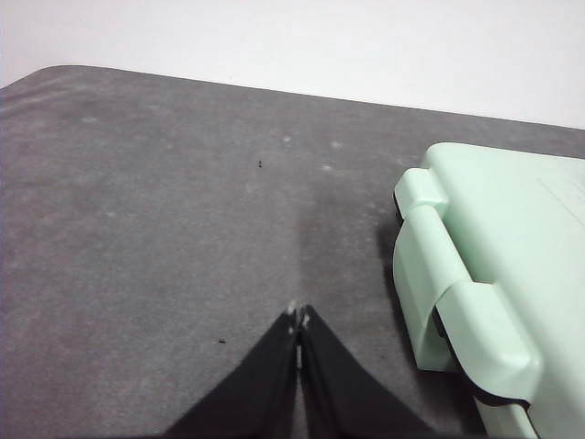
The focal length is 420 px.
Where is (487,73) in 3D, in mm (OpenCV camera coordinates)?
(317, -239, 679)

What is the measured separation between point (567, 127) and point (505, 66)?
157mm

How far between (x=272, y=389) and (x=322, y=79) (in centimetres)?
66.0

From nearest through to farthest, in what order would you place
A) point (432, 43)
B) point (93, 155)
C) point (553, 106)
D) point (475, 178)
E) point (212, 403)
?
point (212, 403) < point (475, 178) < point (93, 155) < point (432, 43) < point (553, 106)

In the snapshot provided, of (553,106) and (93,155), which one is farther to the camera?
(553,106)

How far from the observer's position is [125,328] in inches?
10.04

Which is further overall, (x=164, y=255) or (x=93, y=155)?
(x=93, y=155)

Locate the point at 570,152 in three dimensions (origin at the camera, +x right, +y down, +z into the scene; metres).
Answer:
(0.405, -0.097, 0.603)

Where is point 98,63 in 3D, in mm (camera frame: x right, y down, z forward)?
(-305, -245, 665)

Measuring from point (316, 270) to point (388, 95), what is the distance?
1.556 feet

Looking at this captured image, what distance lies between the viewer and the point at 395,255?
0.290m

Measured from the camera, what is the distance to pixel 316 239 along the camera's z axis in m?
0.353

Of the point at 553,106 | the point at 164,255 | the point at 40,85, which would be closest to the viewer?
the point at 164,255

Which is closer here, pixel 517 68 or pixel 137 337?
pixel 137 337

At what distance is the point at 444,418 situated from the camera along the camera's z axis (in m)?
0.228

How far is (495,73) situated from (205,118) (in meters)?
0.476

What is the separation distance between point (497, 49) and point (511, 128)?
0.414 feet

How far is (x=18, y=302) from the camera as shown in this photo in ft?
0.859

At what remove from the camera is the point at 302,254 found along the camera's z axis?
335 mm

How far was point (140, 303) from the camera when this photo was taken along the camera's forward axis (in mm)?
272

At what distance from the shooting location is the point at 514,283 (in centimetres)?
20.1

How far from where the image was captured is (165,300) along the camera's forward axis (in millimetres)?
277

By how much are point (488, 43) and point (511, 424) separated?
2.081 ft
